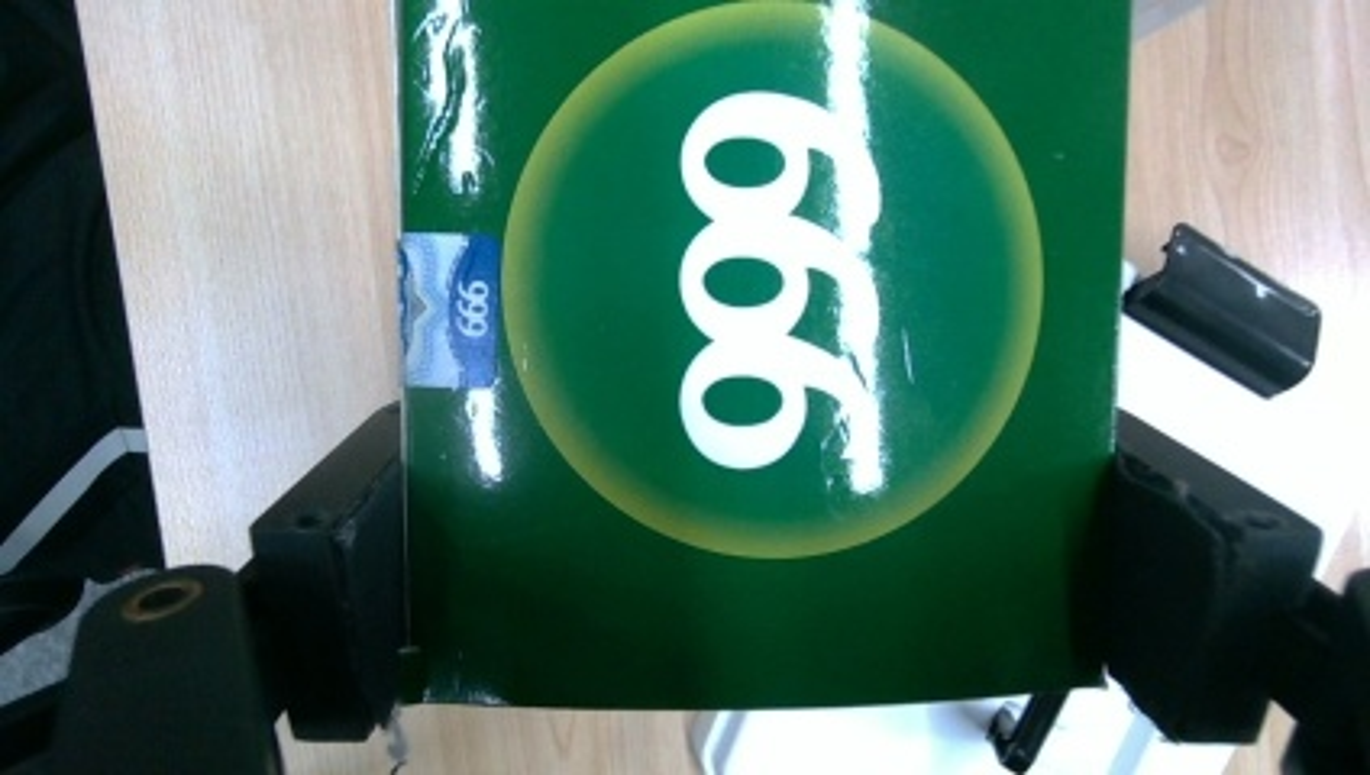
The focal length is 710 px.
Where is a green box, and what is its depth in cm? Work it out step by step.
Position in the image: (764, 208)
Opposite edges: (408, 353), (1113, 353)
Size in the image = 1113 - 408 = 705 px
Actual size ≈ 7.7 cm
Depth = focal length * actual size / size in the image = 710 * 7.7 / 705 = 7.8 cm
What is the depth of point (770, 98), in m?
0.07
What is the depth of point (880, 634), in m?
0.08
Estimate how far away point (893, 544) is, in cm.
7.8
